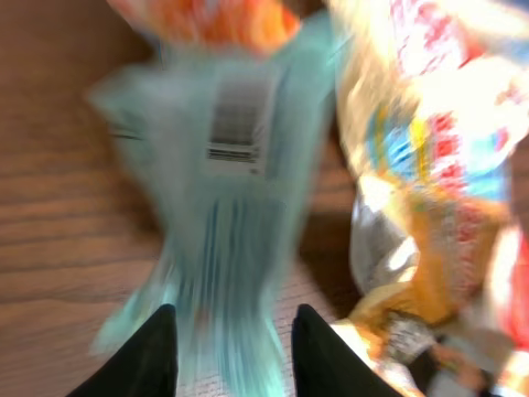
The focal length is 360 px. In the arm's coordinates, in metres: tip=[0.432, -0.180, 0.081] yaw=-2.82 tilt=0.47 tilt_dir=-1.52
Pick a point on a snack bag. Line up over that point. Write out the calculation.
Snack bag: at (443, 82)
Going straight down, the gripper lands at: (211, 275)
Offset right in the image ≈ 0.068 m
Offset up in the image ≈ 0.070 m
Image right, in the arm's axes = (cos(yaw), sin(yaw)) = (cos(-2.82), sin(-2.82)) = (-0.949, -0.316)
Image up, in the arm's axes = (-sin(yaw), cos(yaw)) = (0.316, -0.949)
Move = offset right * image right + offset up * image up = 0.068 * (-0.949, -0.316) + 0.070 * (0.316, -0.949) = (-0.042, -0.088) m
Target = tip + move = (0.432, -0.180) + (-0.042, -0.088) = (0.390, -0.268) m
Length of the move = sqrt((-0.042)^2 + (-0.088)^2) = 0.098 m
Lined up to begin with (within 0.02 m)? 0.098 >= 0.02, so no
